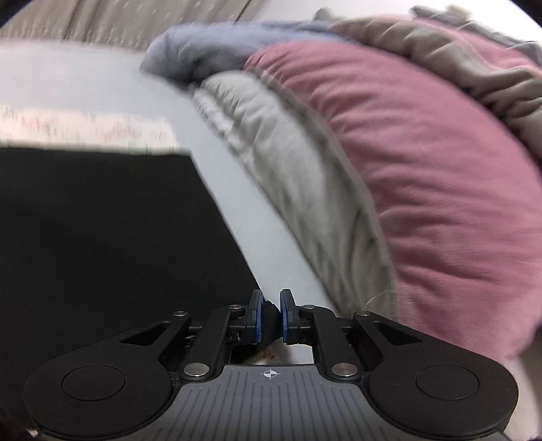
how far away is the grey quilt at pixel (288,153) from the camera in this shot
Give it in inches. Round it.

~10 inches

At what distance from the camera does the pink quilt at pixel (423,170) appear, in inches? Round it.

~5 inches

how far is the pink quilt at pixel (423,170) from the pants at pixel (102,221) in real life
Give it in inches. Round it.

~8 inches

